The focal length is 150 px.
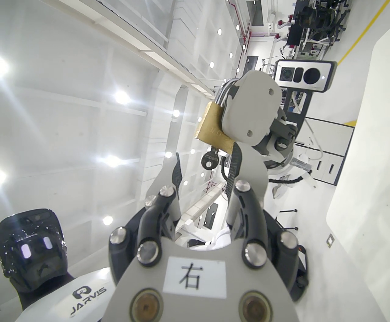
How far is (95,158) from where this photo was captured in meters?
3.068

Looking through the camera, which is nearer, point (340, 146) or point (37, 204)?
point (340, 146)

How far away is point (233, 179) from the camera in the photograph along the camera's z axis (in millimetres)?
100

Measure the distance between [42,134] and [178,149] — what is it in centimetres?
366.8

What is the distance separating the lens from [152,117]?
12.472 ft

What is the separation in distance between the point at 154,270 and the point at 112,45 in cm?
367.0

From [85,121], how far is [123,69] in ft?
4.467

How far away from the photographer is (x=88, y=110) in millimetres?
2727

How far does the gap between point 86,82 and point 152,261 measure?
3.394 m

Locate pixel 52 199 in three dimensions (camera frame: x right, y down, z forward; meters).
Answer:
(-2.687, 0.892, 2.581)

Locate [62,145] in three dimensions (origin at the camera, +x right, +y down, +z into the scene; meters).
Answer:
(-2.363, -0.116, 2.511)

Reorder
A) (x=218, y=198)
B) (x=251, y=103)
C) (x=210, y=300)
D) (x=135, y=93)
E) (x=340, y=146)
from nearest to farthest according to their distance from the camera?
1. (x=210, y=300)
2. (x=251, y=103)
3. (x=340, y=146)
4. (x=135, y=93)
5. (x=218, y=198)

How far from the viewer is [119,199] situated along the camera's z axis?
13.174ft

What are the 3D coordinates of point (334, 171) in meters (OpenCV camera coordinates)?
(1.660, 0.229, 1.594)

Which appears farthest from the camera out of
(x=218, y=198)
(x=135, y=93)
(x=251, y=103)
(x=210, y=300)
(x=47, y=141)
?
(x=218, y=198)

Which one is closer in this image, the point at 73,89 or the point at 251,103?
the point at 251,103

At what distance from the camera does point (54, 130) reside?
7.713 ft

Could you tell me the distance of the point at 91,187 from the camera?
323.0cm

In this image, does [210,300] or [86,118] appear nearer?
[210,300]

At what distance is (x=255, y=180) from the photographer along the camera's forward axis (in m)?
0.097

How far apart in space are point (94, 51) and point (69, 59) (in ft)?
1.531

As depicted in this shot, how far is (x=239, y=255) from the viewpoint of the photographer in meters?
0.063

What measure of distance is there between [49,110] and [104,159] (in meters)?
1.373
